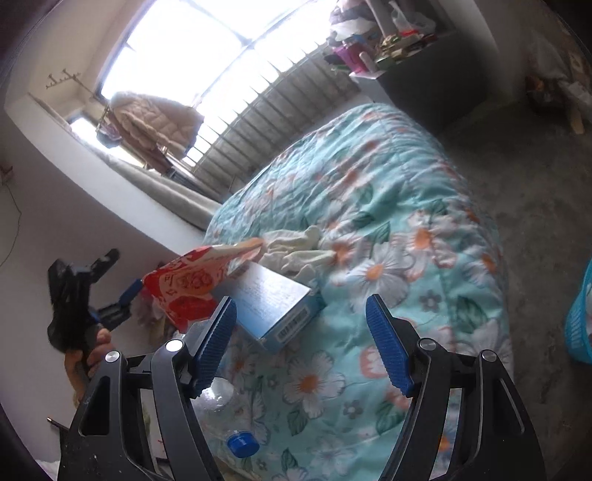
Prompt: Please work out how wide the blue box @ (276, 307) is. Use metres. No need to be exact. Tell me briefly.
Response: The estimated width of the blue box @ (276, 307) is 0.07 metres.

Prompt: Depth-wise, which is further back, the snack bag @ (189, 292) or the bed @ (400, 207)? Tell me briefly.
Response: For the snack bag @ (189, 292) versus the bed @ (400, 207), the deeper object is the snack bag.

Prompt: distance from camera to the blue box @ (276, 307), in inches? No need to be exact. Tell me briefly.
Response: Seen from the camera, the blue box @ (276, 307) lies at a depth of 8 inches.

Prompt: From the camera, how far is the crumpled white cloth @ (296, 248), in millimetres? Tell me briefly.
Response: In this image, the depth of the crumpled white cloth @ (296, 248) is roughly 268 millimetres.

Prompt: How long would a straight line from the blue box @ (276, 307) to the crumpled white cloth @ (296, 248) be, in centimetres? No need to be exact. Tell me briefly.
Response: Going straight from the blue box @ (276, 307) to the crumpled white cloth @ (296, 248) covers 9 centimetres.

